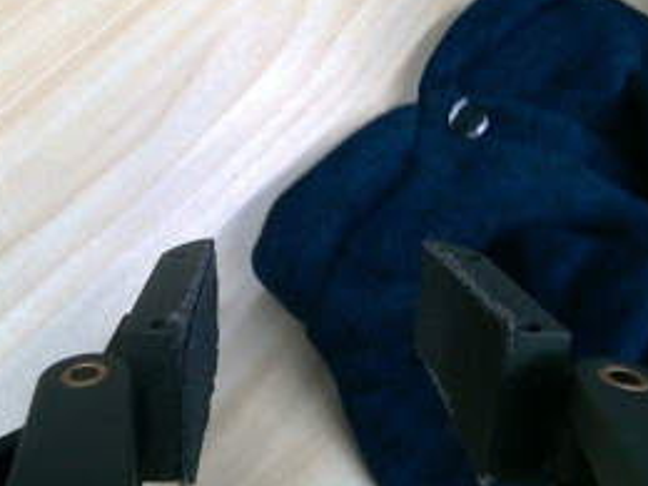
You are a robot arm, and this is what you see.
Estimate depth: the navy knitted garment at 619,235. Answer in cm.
16.9
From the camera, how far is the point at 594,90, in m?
0.195
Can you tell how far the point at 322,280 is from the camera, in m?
0.158
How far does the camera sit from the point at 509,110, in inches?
7.4
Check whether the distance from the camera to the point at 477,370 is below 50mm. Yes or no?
No
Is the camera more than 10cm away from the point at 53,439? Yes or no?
No
